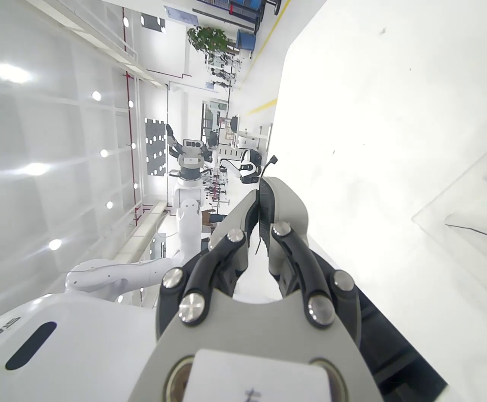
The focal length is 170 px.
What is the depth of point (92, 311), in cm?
37.4
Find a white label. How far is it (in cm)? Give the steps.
Pixel: (220, 376)
Edge pixels: (190, 375), (327, 375)
Apparent span = 327 - 190 = 137 px
Physical span ~ 3.7 cm
Distance from the camera = focal length * physical span / apparent span = 170 * 3.7 / 137 = 4.6 cm
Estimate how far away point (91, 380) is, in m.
0.279
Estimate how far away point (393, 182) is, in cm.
24.4
